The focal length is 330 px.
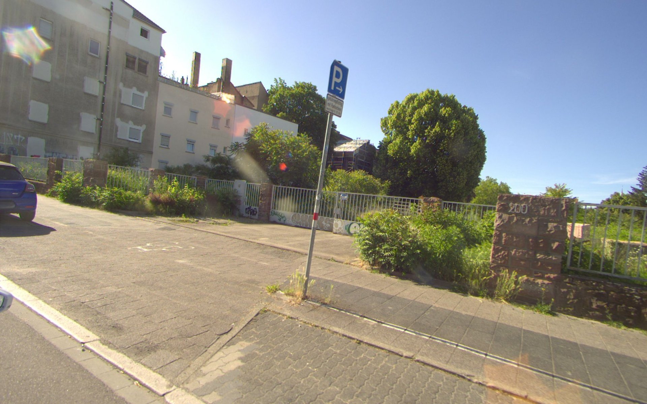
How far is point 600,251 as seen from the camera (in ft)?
20.3

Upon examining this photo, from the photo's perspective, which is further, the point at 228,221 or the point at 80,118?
the point at 80,118

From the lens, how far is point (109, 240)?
7.59m

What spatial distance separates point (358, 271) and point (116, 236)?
5.89 meters

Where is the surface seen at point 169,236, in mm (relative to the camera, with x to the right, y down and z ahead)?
(-4174, 647, 8919)

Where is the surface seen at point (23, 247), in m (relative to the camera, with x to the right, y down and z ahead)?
(-5.66, 0.66, 6.24)

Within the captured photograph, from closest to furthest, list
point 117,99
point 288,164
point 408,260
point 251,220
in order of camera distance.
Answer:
1. point 408,260
2. point 251,220
3. point 288,164
4. point 117,99

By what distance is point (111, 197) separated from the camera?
40.6 feet

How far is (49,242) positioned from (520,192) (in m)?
9.12

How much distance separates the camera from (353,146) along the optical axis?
68.7 m

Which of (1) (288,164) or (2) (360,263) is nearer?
(2) (360,263)

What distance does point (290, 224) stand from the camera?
47.7ft

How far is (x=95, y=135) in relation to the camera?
33999mm

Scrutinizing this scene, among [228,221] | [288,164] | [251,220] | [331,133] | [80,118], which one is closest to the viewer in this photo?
[331,133]

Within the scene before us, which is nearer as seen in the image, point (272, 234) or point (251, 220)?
point (272, 234)

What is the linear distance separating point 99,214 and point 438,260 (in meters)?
11.1

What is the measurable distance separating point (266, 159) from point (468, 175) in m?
34.6

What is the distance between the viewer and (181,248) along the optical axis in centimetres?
760

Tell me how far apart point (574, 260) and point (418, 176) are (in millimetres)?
42799

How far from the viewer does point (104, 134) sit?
114 ft

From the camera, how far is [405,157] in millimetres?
50722

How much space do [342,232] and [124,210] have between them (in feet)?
26.8

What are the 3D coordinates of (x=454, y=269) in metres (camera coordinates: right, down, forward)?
(2.46, 1.07, 6.33)
